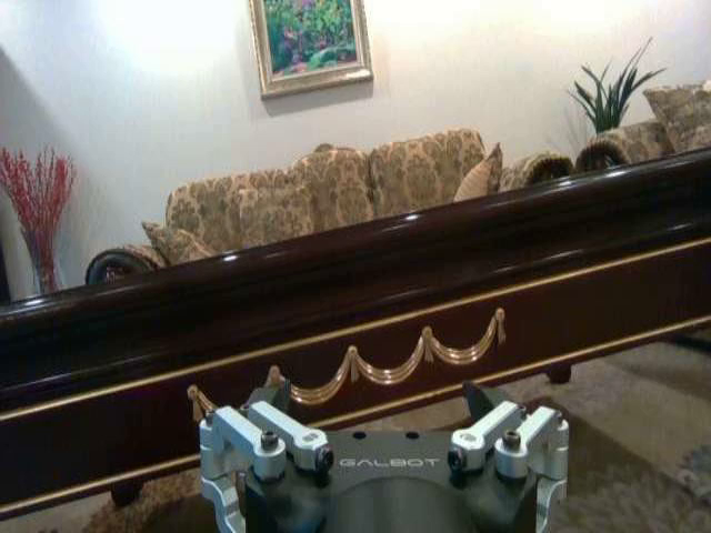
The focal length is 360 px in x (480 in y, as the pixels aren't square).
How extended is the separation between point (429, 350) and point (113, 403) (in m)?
0.44

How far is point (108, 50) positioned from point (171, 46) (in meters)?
0.41

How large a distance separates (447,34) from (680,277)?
2.43 meters

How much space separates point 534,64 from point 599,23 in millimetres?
554

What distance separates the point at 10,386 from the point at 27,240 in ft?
7.69

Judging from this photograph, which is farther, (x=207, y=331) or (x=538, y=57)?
(x=538, y=57)

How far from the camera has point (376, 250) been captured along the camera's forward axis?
0.49 metres

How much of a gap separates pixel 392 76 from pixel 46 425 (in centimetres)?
251.0

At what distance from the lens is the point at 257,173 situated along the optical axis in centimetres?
225.2

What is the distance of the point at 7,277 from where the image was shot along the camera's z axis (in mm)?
2347

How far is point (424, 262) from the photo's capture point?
1.660 feet

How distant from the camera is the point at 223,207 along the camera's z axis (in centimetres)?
217.1

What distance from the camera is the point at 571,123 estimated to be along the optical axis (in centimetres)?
268.8

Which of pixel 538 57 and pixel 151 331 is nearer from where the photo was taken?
pixel 151 331

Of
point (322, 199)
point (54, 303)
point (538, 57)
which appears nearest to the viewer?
point (54, 303)

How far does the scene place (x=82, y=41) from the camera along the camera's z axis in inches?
93.64

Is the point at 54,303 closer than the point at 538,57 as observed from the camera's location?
Yes

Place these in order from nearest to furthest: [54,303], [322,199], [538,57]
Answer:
[54,303]
[322,199]
[538,57]

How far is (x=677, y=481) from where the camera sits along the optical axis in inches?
29.89

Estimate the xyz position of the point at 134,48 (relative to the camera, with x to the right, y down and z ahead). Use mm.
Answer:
(-1509, -1128, 2407)

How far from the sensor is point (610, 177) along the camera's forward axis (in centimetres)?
50.1

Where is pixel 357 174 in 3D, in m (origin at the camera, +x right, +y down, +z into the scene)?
(-0.012, -0.463, 2.293)

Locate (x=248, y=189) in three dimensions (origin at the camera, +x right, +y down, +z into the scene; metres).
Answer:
(-0.660, -0.369, 2.143)
